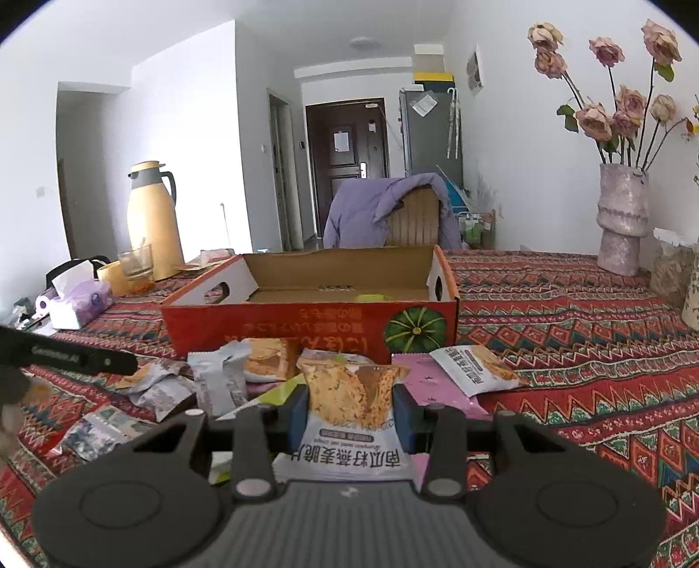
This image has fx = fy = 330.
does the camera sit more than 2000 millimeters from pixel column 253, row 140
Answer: yes
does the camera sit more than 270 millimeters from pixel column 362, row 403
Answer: no
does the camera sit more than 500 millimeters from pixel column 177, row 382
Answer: no
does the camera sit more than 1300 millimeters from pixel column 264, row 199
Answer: yes
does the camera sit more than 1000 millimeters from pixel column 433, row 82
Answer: yes
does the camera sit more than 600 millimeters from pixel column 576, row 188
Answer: yes
